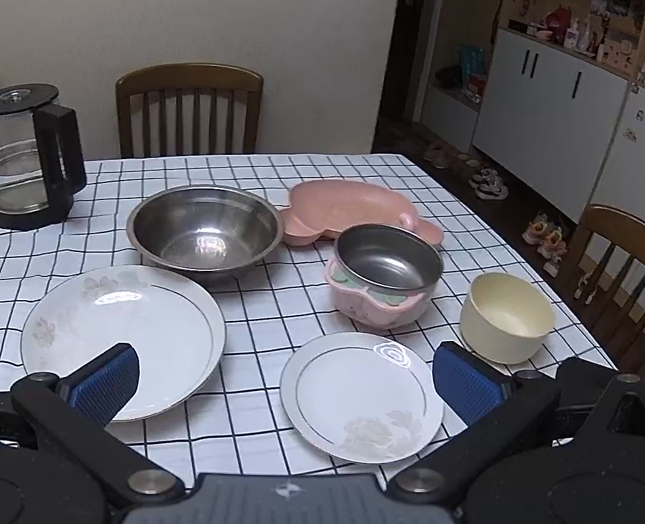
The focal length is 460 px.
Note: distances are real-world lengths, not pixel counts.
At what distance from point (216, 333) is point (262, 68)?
3.662 feet

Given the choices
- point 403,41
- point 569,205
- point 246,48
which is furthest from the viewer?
point 403,41

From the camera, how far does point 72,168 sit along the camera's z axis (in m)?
0.499

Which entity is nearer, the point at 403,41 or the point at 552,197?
the point at 552,197

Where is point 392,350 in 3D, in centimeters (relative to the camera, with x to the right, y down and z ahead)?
(7.2, 9.1, 46.1)

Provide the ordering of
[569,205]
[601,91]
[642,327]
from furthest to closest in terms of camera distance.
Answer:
[569,205]
[601,91]
[642,327]

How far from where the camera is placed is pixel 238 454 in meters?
0.353

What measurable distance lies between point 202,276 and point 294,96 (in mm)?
1089

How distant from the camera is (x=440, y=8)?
2.788 meters

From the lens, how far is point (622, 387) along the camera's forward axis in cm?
8.2

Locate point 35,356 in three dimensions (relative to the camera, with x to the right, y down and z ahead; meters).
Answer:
(-0.267, 0.093, 0.363)

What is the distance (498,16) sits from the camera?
2336 mm

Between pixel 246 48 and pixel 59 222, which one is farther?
pixel 246 48

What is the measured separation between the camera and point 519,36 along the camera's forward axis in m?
2.214

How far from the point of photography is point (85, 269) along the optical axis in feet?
1.636

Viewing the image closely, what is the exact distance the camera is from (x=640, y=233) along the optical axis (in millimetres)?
801

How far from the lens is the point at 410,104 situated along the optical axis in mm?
3295

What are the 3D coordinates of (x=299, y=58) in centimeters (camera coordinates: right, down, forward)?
(-6.4, -64.1, 134.2)

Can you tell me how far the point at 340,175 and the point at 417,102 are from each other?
272.3 centimetres

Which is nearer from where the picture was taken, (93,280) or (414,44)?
(93,280)

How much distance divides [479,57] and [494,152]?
740 mm

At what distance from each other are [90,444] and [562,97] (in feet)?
8.269

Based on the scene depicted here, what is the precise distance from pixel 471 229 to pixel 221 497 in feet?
2.343
